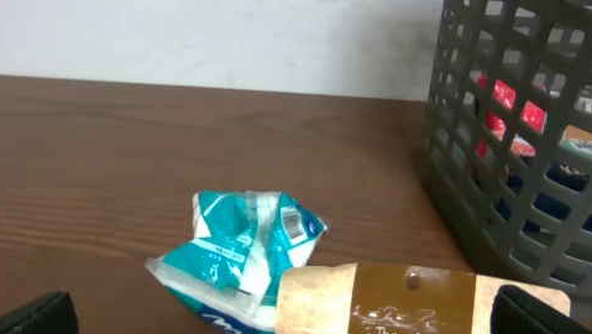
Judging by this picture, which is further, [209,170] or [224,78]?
[224,78]

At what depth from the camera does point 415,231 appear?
1.210ft

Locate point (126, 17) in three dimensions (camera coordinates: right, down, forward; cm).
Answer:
(-24.1, -21.1, 55.4)

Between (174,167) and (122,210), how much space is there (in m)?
0.08

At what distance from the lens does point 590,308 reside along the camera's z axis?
287 millimetres

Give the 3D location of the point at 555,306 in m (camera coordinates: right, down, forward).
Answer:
(0.129, 0.070, 0.208)

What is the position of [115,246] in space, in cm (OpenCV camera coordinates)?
(-14.8, 6.5, 31.7)

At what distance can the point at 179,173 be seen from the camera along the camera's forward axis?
1.354ft

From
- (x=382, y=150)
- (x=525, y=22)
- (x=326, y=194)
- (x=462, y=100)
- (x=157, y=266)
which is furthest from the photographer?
(x=382, y=150)

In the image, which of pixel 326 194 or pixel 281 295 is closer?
pixel 281 295

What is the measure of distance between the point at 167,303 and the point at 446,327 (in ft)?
0.60

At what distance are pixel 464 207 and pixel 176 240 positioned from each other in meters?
0.24

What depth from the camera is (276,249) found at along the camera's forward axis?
0.26 metres

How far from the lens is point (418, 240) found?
35.9cm

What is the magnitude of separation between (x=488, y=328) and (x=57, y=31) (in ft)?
2.16

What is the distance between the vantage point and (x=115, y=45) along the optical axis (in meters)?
0.57

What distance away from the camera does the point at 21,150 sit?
42.2cm

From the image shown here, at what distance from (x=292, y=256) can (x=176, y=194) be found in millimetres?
147

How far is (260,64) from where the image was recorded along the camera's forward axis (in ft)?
1.94

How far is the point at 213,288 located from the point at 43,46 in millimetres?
536

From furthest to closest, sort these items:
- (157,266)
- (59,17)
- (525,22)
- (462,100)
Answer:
(59,17)
(462,100)
(525,22)
(157,266)

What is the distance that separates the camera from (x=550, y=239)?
0.26 m

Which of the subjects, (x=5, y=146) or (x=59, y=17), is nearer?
(x=5, y=146)
